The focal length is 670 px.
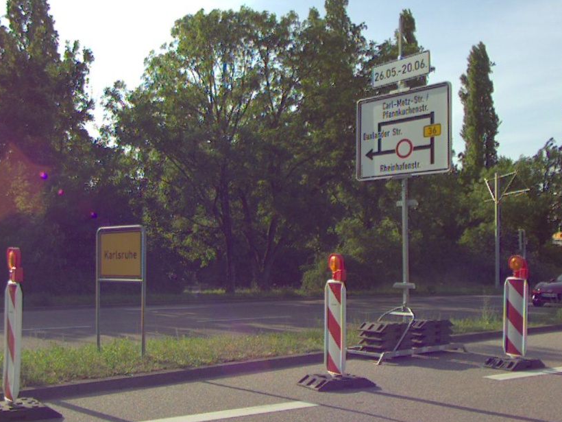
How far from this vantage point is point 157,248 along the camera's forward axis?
109ft

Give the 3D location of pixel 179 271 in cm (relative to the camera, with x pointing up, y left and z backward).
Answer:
(-291, 515, -3368)

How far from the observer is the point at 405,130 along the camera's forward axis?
10895mm

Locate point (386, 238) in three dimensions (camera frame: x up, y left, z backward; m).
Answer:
(-1.39, -5.17, -36.04)

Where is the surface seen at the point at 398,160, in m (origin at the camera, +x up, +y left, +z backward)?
(0.72, -1.73, -10.97)

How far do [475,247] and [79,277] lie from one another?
125ft

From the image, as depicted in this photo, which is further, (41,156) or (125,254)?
(41,156)

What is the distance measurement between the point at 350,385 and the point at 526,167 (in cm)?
5289

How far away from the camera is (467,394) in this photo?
7531mm

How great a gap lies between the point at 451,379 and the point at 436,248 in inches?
1803

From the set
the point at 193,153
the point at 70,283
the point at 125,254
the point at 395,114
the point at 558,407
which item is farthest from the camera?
the point at 193,153

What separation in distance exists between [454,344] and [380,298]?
1483 cm

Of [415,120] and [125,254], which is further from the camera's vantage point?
[415,120]

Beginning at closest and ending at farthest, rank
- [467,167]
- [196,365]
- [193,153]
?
1. [196,365]
2. [193,153]
3. [467,167]

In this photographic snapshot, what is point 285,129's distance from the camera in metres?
32.7

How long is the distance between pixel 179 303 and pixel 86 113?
13.9m

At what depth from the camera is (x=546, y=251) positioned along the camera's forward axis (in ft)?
180

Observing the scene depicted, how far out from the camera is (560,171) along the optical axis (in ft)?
187

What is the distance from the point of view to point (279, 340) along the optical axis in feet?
33.4

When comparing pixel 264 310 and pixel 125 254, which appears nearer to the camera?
pixel 125 254

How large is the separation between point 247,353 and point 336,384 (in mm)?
1686

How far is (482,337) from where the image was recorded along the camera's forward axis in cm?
1261

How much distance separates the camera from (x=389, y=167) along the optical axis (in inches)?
435
